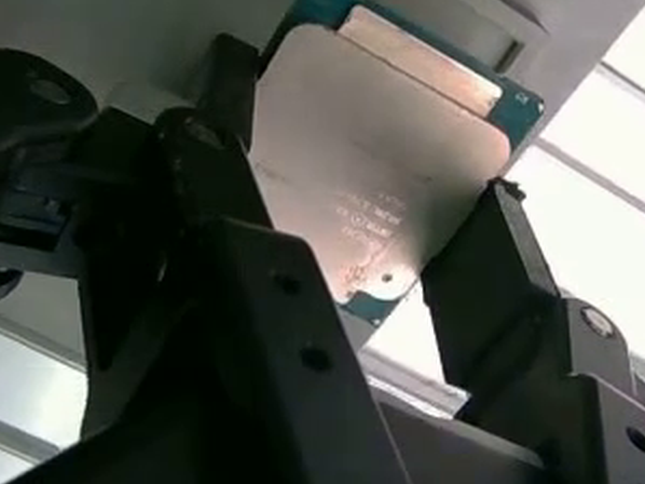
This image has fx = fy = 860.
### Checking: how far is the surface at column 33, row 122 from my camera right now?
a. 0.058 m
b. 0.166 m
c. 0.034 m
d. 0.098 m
d. 0.098 m

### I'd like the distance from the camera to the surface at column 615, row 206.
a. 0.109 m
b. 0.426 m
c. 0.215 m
c. 0.215 m

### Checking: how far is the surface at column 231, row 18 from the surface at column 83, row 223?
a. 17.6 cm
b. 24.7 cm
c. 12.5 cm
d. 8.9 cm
d. 8.9 cm

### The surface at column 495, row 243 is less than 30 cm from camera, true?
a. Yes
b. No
a. Yes

